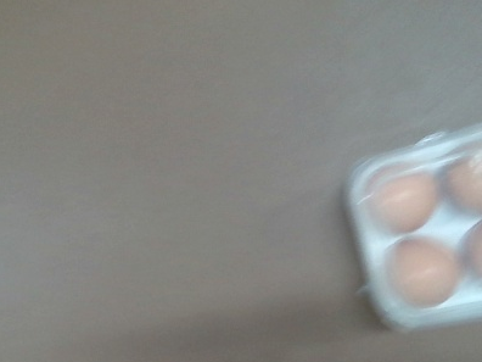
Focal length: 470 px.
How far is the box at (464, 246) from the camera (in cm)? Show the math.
Real size ≈ 11.5 cm
Edge pixels: (445, 132), (476, 318)
Size in pixels = √((476 - 445)² + (318 - 132)²) = 189 px
Distance from the camera = focal length · real size / size in pixels = 470 · 11.5 / 189 = 28.6 cm
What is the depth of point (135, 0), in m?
0.350
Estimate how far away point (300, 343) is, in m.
0.331
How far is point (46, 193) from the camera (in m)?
0.392
